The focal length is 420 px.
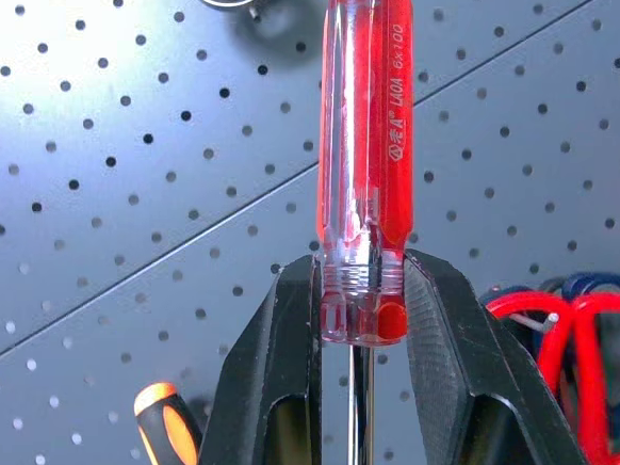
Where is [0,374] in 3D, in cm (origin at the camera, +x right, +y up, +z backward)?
(-18.9, -8.7, -25.8)

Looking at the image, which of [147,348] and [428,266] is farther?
[147,348]

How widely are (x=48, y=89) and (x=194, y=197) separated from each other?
0.109 m

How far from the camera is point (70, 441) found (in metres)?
0.258

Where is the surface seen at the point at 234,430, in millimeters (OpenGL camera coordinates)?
(-10, -27, -58)

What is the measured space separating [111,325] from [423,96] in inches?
9.05

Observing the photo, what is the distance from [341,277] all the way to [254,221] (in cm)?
15.3

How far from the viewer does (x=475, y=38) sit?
0.240 m

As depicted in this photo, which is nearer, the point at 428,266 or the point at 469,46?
the point at 428,266

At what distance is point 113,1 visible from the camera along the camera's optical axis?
25.0 cm

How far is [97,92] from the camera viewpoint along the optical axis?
0.251 metres

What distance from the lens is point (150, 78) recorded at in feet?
0.820

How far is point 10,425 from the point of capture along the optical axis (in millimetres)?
259

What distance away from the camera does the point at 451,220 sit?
0.244 meters

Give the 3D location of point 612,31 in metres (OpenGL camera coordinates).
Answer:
(0.176, 0.118, -0.237)

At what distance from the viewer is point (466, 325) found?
2.71 inches

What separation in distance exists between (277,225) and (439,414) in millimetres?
187

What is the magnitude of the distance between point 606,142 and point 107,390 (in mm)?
332

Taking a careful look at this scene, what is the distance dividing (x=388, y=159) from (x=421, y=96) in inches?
6.19

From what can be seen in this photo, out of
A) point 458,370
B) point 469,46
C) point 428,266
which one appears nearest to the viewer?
point 458,370

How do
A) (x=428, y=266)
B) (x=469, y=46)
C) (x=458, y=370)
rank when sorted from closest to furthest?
(x=458, y=370)
(x=428, y=266)
(x=469, y=46)

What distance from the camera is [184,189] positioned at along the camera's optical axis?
0.822ft

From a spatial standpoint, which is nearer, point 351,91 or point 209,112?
point 351,91
